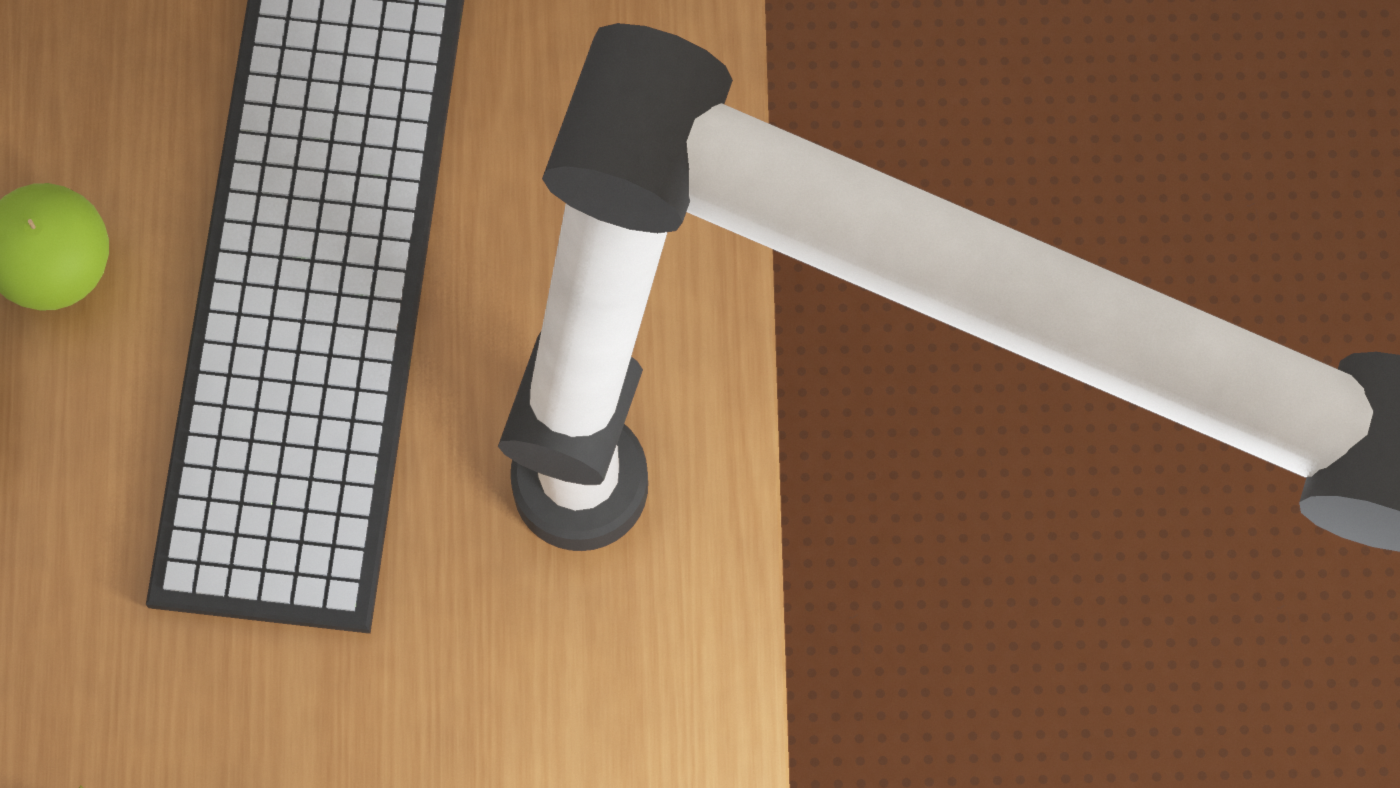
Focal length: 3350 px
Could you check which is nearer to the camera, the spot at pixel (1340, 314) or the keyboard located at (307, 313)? The keyboard located at (307, 313)
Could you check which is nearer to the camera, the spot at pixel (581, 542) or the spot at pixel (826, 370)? The spot at pixel (581, 542)
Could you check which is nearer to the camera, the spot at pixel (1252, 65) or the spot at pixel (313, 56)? The spot at pixel (313, 56)
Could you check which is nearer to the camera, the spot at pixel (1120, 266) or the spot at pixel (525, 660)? The spot at pixel (525, 660)
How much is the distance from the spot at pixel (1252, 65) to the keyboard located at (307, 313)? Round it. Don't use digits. Four feet
